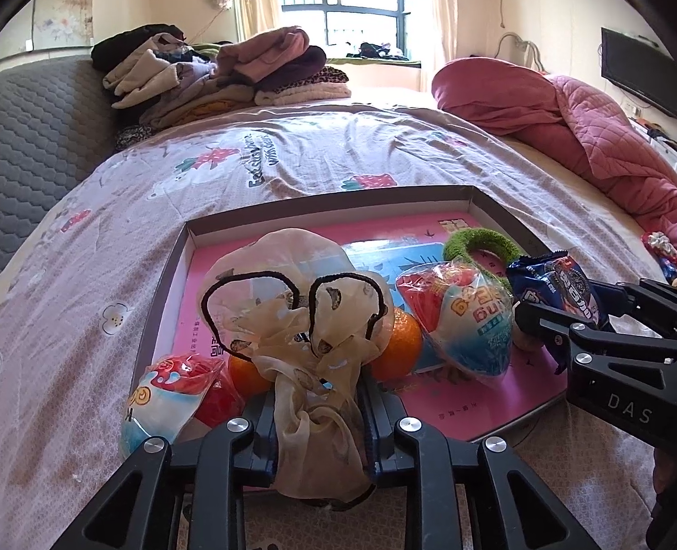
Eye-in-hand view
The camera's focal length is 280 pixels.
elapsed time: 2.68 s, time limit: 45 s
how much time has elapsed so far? 2.68 s
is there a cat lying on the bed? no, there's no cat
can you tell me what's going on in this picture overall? a shallow box with a pink inside sits on a bed with a pale patterned sheet, holding orange fruit, shiny wrapped packages and a fuzzy green ring. black gripper arms reach in from the front and the right, and the front one is at a sheer beige cloth bag with black cord. behind it are a pile of clothes, a pink quilt and a window.
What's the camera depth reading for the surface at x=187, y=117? 86.3 cm
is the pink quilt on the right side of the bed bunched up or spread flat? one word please bunched
